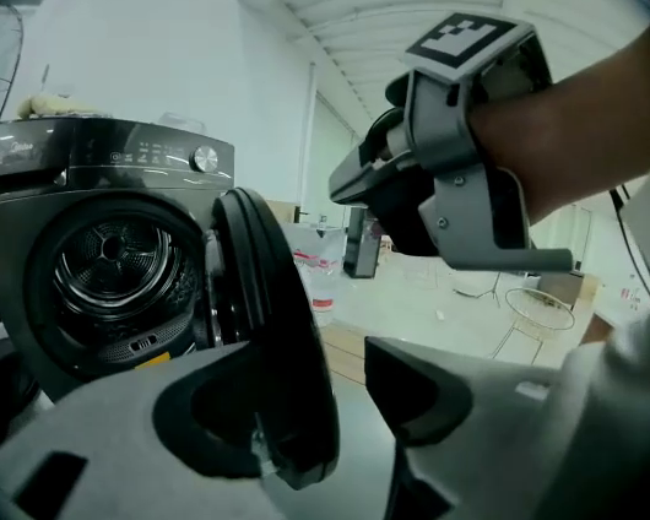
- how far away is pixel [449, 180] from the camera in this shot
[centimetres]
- About 7.8 centimetres.
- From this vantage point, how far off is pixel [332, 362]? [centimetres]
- About 90.5 centimetres.
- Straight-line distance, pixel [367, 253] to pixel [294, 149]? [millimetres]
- About 1682 millimetres.
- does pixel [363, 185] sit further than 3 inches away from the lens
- Yes.
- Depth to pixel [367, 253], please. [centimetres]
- About 265.5 centimetres.
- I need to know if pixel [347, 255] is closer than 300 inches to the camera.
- Yes.
